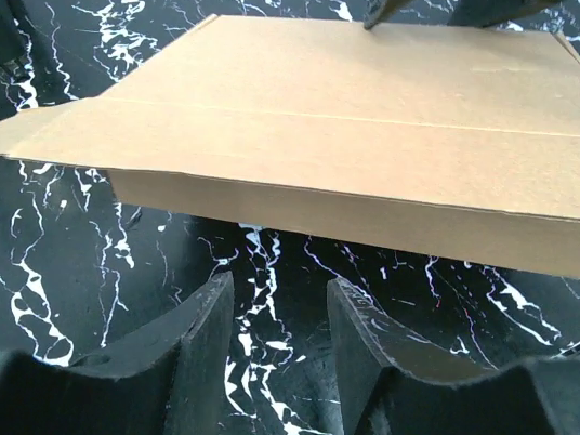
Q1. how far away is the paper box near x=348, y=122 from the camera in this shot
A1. The range from the camera to the paper box near x=348, y=122 is 20.5 centimetres.

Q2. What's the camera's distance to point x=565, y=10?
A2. From where the picture was taken, point x=565, y=10 is about 40.1 centimetres away.

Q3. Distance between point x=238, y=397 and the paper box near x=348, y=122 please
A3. As the crow flies, point x=238, y=397 to the paper box near x=348, y=122 is 16.6 centimetres.

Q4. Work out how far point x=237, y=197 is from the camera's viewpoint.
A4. The distance between the lens and point x=237, y=197 is 20.5 centimetres.

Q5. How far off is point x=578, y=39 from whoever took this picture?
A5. Point x=578, y=39 sits 37.9 centimetres from the camera.

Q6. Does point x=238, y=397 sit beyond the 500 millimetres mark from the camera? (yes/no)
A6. no

